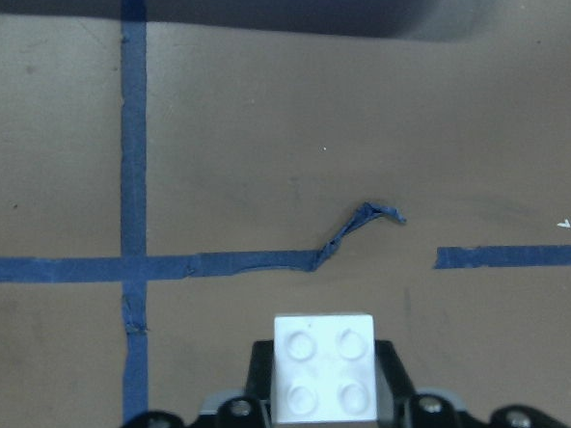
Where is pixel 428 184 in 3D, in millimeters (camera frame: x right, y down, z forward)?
(67, -14, 209)

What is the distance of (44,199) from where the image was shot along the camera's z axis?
0.183m

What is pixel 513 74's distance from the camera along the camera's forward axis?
0.714 ft

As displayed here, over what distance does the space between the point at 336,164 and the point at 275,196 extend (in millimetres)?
31

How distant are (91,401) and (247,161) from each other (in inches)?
4.66

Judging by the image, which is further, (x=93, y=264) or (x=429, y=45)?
(x=429, y=45)

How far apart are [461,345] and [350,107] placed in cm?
12.3

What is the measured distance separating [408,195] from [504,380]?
100 mm

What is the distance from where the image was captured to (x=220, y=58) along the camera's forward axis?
19.5cm

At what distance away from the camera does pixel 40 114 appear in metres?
0.183

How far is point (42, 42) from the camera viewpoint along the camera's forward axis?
0.184 meters

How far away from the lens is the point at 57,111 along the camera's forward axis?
18.4 cm

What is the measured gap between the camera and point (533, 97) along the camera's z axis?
0.719ft

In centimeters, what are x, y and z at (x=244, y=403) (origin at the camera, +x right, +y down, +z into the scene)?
(-1.0, 4.8, 11.5)

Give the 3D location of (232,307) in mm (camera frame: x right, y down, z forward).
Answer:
(-23, 40, 194)

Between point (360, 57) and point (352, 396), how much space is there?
0.477ft

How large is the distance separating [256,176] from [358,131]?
0.169 ft

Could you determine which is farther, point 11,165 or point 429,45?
point 429,45

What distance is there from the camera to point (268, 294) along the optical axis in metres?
0.197

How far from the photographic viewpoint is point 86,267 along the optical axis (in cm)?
18.5
